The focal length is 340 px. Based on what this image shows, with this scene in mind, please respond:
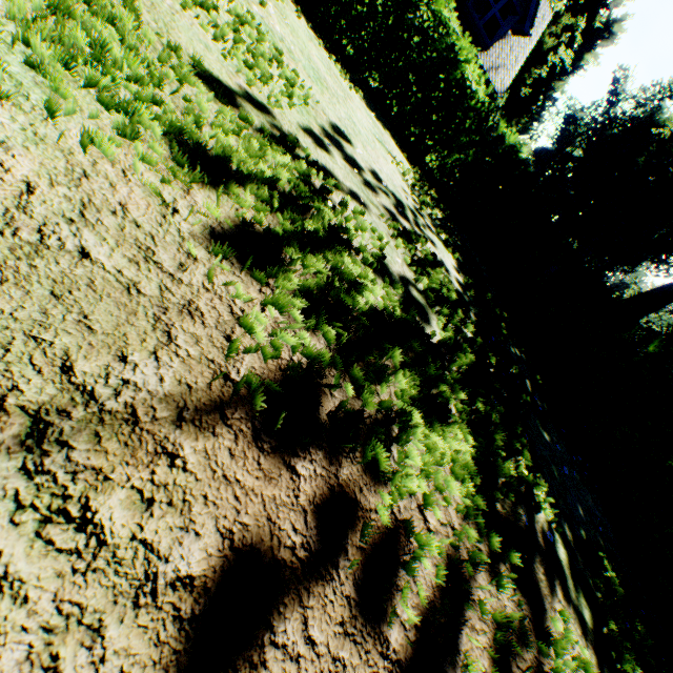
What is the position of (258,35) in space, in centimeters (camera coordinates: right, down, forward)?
(-93, -358, 400)

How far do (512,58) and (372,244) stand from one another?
2018cm

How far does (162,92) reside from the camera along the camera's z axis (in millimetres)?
2080

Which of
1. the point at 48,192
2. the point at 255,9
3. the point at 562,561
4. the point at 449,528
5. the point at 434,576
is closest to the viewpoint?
the point at 48,192

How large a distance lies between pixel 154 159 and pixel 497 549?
301 cm

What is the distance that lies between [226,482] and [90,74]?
82.2 inches

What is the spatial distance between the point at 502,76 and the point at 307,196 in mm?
19529

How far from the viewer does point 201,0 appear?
3.30 metres

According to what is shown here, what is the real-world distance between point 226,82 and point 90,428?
10.2 feet

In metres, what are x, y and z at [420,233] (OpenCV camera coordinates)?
(1.28, -1.57, 5.14)

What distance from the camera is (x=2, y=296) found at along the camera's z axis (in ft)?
3.16

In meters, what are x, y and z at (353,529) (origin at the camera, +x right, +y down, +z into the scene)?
(0.08, 0.88, 1.53)

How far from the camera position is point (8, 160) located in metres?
1.17

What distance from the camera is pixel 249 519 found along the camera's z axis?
120cm

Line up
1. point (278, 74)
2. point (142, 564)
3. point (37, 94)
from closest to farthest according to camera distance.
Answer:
point (142, 564) < point (37, 94) < point (278, 74)

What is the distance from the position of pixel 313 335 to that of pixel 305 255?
588 mm

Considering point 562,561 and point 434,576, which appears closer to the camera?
point 434,576

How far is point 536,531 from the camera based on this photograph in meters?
2.88

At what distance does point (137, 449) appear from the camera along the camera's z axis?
1.03 metres

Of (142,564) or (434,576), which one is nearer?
(142,564)

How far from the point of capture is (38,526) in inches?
31.5

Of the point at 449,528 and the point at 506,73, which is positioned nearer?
the point at 449,528

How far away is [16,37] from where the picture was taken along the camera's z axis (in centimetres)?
141
